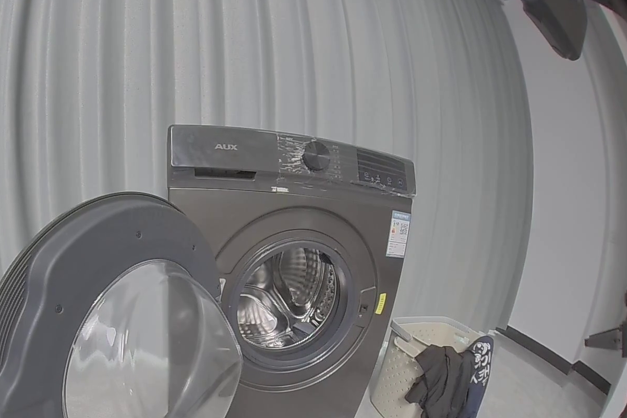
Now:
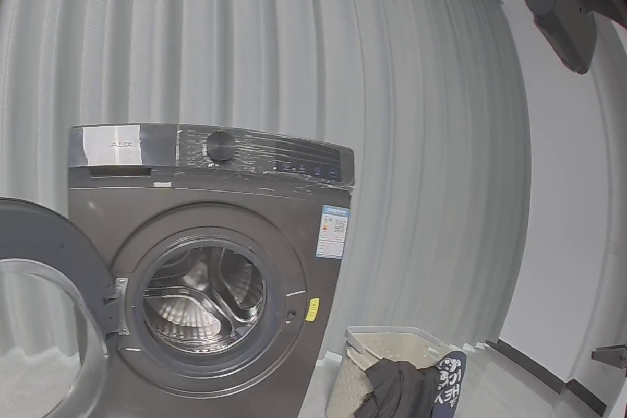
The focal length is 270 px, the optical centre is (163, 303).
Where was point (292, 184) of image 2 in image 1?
[371, 193]
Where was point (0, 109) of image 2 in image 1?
[39, 106]
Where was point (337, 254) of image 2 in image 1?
[401, 253]
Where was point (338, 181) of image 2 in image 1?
[404, 190]
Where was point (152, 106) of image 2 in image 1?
[202, 108]
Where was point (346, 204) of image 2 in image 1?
[408, 210]
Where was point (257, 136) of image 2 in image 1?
[342, 147]
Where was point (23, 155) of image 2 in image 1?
[67, 154]
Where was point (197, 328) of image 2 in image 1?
[256, 325]
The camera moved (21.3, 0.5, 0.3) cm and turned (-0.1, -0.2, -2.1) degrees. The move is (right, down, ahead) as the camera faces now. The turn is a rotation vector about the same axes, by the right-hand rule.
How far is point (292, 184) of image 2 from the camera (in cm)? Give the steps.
Same point in image 1: (371, 193)
Lens distortion: too large to triangulate
Depth ≈ 47.8 cm
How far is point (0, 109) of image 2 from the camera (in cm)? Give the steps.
Same point in image 1: (39, 106)
Lens distortion: too large to triangulate
Depth ≈ 84.5 cm
